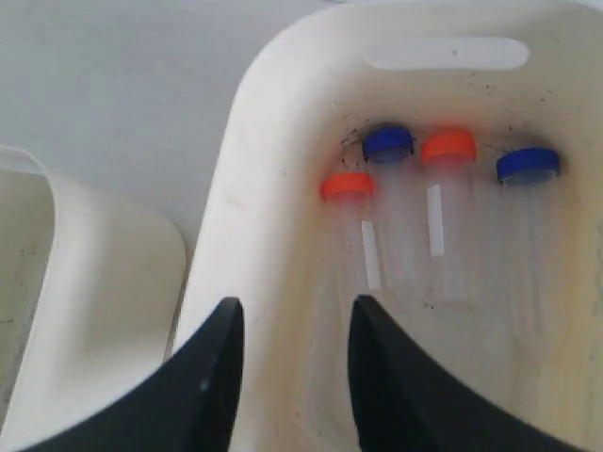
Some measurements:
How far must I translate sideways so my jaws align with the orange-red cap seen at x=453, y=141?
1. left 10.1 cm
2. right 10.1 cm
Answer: 2.
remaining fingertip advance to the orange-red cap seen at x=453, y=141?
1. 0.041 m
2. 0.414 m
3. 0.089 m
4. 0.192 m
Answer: 4.
